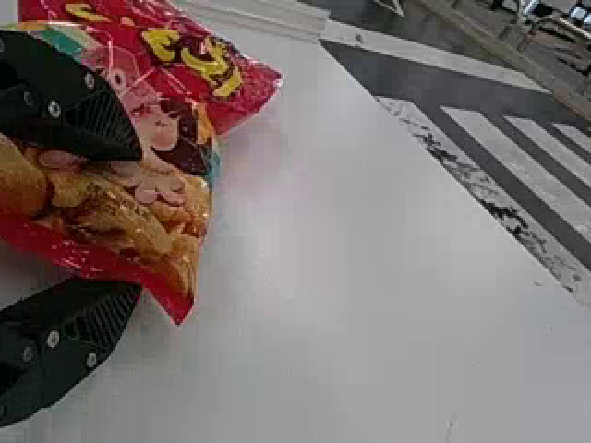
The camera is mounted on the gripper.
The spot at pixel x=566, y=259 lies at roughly 217.1cm from the camera.
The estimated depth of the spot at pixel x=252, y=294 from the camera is 21.7cm.
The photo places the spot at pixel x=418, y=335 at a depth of 24.5cm.
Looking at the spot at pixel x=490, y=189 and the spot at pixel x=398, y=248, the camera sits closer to the spot at pixel x=398, y=248.
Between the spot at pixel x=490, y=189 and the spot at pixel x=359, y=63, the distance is 142.7cm.
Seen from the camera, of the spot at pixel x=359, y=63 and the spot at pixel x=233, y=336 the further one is the spot at pixel x=359, y=63.
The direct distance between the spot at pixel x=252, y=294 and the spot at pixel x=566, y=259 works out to 243.0cm.
